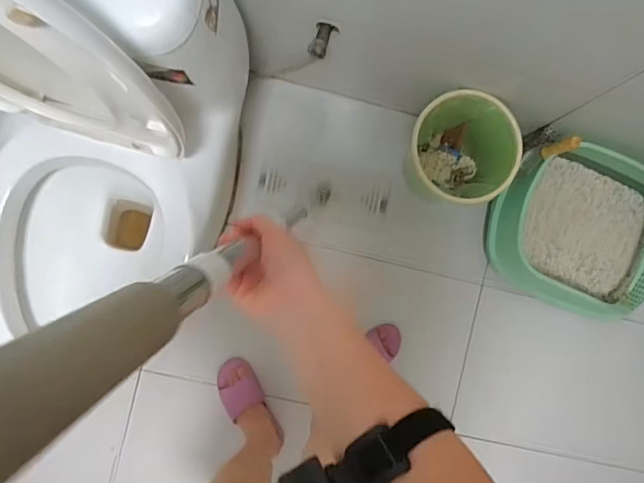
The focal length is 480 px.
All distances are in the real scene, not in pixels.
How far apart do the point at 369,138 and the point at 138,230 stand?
559 mm

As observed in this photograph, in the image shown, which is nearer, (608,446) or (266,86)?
(266,86)

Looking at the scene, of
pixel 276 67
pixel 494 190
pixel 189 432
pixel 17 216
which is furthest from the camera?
pixel 189 432

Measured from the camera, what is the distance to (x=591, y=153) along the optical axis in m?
1.166

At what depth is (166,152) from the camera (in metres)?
0.763

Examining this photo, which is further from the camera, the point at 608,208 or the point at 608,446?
the point at 608,446

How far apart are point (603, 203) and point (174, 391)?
116.7 centimetres

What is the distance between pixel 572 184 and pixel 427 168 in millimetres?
385

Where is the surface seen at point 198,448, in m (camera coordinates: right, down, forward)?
(-0.307, 0.521, 1.226)

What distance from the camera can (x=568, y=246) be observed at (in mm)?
1147

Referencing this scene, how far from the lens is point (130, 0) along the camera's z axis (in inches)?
24.46

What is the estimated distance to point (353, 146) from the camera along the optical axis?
1.154 meters

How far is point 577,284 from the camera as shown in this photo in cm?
114.7

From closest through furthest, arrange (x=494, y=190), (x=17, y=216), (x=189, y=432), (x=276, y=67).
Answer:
(x=17, y=216) → (x=494, y=190) → (x=276, y=67) → (x=189, y=432)

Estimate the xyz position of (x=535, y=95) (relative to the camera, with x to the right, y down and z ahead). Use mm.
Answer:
(495, -337, 1087)

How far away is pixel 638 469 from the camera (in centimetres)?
125.5

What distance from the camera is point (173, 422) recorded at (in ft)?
4.002

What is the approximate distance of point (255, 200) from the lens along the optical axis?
1.182m

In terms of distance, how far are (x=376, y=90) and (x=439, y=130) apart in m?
0.174

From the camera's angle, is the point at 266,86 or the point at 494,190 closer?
the point at 494,190

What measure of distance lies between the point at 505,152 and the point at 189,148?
0.608 meters

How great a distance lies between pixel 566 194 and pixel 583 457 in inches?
32.22

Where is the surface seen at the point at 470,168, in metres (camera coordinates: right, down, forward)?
(0.341, -0.167, 1.088)
